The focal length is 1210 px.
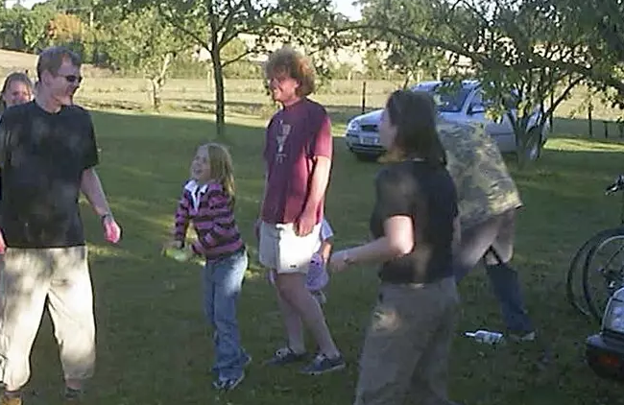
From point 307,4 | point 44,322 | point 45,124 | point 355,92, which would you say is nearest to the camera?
point 45,124

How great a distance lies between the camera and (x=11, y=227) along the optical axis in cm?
578

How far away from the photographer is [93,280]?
10296 mm

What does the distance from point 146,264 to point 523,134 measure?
37.2 ft

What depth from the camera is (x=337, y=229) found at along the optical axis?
14.2m

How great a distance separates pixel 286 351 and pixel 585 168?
17.3m

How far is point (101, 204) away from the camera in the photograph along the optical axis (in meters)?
6.44

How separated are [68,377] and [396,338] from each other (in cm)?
206

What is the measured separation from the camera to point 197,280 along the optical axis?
10373mm

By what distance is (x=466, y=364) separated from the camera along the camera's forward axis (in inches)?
305

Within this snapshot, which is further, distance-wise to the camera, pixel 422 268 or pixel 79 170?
pixel 79 170

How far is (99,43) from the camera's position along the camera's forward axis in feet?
217

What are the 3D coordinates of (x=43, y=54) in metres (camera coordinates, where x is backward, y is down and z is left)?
(-5.78, -0.72, 1.30)

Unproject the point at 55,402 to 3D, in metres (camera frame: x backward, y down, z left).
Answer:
(-6.54, 1.10, 1.40)

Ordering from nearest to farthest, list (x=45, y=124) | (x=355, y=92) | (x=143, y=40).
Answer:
(x=45, y=124)
(x=143, y=40)
(x=355, y=92)

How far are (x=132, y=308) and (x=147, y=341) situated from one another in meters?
1.08

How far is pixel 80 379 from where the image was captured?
6076 mm

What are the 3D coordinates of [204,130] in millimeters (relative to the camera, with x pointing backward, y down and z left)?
(-32291, -1935, 2888)

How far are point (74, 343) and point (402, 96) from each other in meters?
2.24

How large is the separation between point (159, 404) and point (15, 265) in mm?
1298

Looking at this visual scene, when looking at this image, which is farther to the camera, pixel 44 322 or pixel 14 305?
pixel 44 322

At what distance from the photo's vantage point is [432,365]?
4.89m

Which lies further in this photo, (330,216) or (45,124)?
(330,216)
